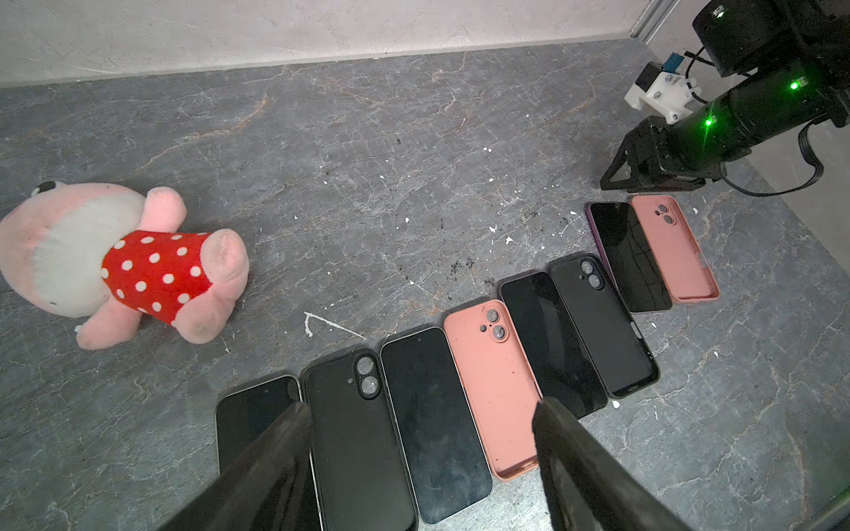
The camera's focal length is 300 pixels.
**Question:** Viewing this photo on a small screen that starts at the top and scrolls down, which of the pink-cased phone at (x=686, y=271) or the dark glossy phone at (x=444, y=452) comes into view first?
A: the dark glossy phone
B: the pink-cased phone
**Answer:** B

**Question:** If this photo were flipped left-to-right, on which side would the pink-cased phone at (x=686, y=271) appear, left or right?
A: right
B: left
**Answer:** B

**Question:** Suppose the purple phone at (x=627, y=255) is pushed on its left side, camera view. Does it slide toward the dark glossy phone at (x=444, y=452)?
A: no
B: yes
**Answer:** A

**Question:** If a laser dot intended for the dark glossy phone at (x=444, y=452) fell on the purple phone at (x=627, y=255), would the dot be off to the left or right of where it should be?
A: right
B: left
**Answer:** A

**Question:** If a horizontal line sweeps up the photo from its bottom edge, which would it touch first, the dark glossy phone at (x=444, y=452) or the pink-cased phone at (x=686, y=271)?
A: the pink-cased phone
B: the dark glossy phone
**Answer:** B

